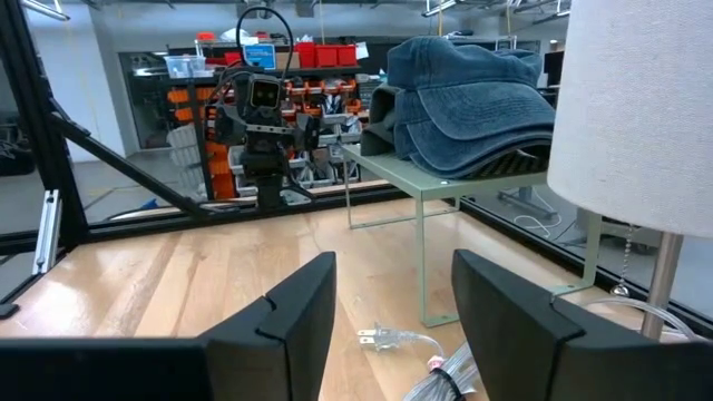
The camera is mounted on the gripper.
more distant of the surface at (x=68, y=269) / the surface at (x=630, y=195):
the surface at (x=68, y=269)
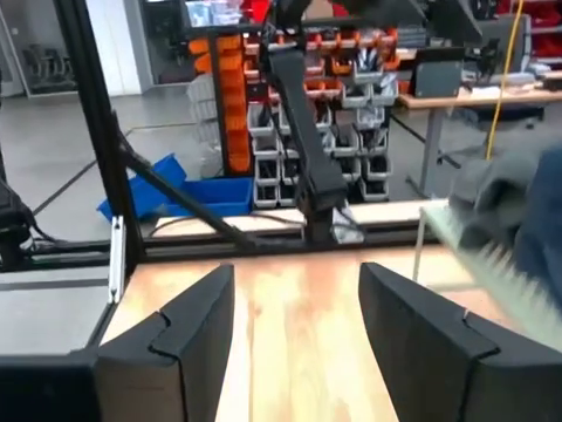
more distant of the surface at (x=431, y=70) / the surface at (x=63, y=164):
the surface at (x=63, y=164)
